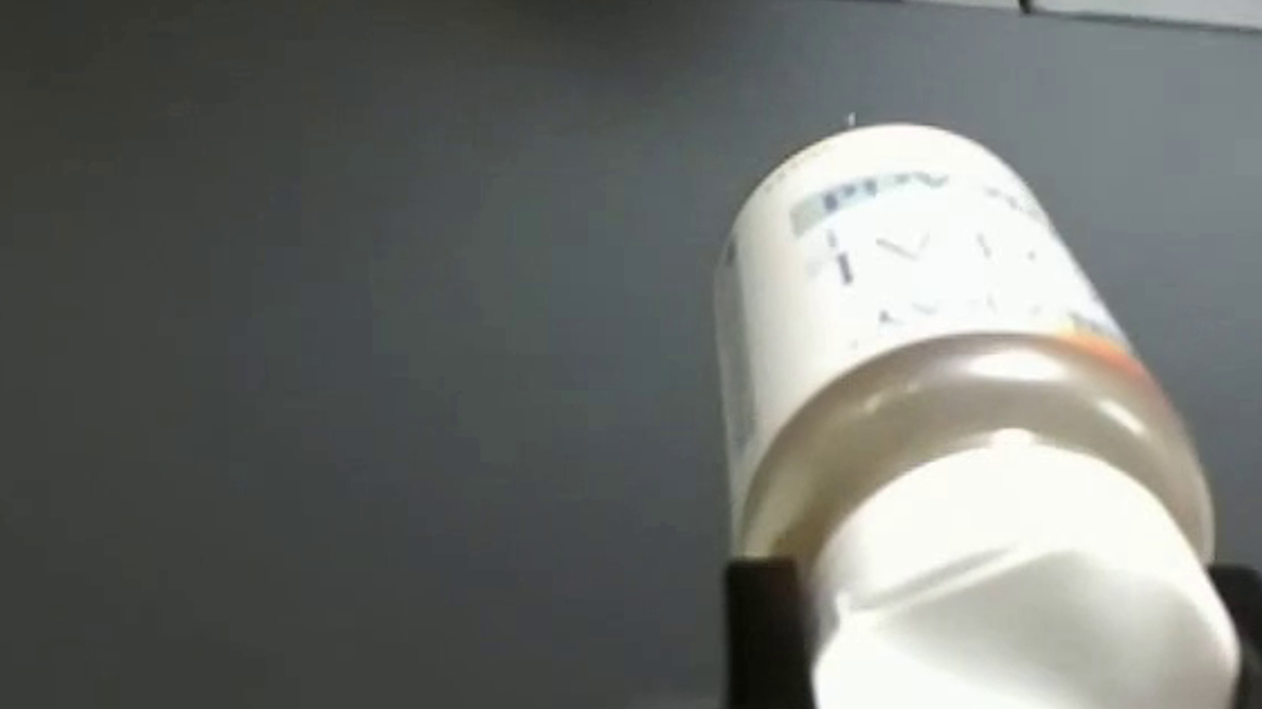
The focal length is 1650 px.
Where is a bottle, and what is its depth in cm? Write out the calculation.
Location: (959, 449)
Opposite edges: (801, 567), (1175, 414)
Apparent size = √((1175 - 801)² + (567 - 414)²) = 404 px
Real size ≈ 4.2 cm
Depth = focal length × real size / apparent size = 1650 × 4.2 / 404 = 17.2 cm
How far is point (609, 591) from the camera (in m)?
0.450
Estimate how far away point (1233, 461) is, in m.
0.438
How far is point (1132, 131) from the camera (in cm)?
38.7
